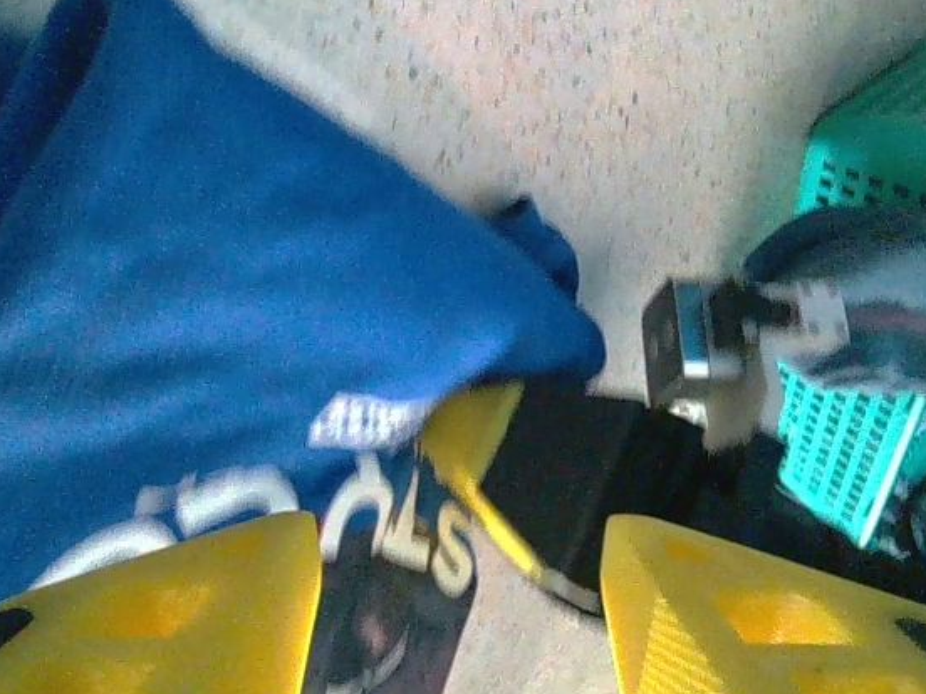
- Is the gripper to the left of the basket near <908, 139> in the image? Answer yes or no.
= Yes
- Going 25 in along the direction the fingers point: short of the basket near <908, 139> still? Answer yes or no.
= No
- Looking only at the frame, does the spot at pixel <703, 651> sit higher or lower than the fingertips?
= Lower
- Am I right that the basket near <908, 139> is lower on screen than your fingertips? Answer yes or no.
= No
